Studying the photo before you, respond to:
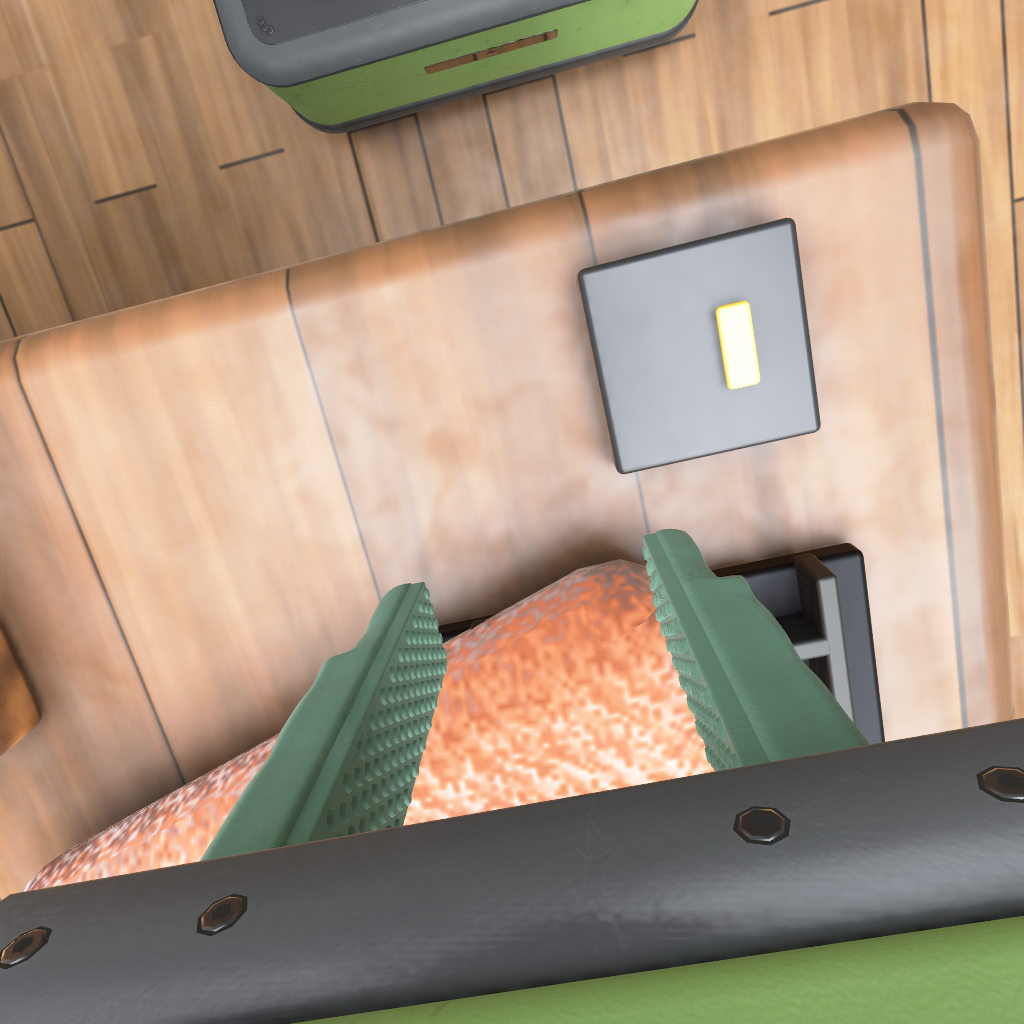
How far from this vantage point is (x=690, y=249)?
0.25 metres

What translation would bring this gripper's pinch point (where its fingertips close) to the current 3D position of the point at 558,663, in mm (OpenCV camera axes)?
(9, 30, 67)

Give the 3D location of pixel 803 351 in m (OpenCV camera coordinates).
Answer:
(0.106, -0.058, 0.261)

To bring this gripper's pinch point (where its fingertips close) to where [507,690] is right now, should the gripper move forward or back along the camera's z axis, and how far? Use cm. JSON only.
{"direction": "forward", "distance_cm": 7.1}

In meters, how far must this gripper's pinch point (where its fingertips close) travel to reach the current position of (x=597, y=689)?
0.08

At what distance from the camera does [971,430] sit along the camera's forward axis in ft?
0.94

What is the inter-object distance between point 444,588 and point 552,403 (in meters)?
0.09

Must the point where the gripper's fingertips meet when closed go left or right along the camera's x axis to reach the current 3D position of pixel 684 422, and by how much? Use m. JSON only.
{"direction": "right", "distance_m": 0.057}

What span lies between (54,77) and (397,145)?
45.1 cm

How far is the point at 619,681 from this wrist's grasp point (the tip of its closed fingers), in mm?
77

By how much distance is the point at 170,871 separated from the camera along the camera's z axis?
76mm

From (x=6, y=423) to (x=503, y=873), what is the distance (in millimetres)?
326

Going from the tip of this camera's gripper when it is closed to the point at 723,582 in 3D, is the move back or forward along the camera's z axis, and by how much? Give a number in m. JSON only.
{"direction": "back", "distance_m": 0.046}

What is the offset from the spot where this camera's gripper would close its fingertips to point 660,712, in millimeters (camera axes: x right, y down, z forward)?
(44, 47, 65)

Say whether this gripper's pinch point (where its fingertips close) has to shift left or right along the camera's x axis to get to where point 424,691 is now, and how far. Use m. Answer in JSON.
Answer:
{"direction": "left", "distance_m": 0.027}

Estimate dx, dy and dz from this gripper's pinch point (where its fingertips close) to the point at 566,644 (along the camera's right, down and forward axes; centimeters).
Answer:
(1.1, 2.4, 6.9)

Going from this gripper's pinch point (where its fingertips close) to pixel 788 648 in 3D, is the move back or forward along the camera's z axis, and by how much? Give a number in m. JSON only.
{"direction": "back", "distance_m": 0.074}

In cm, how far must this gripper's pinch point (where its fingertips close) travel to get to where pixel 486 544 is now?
12.5

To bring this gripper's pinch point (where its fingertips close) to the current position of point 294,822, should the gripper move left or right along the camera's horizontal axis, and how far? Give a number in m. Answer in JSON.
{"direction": "left", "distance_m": 0.037}

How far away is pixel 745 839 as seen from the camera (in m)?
0.06
